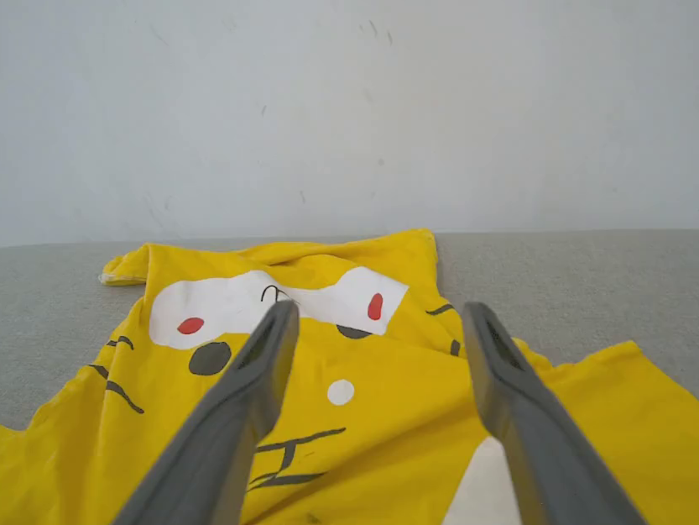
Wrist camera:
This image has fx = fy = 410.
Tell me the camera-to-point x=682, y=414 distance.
21.5 centimeters

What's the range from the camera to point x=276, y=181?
62.6 centimeters

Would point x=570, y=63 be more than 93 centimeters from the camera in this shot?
no

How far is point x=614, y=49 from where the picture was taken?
44.2 centimeters

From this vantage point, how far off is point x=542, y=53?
46.2 centimeters

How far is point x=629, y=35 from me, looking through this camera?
43.2 centimeters

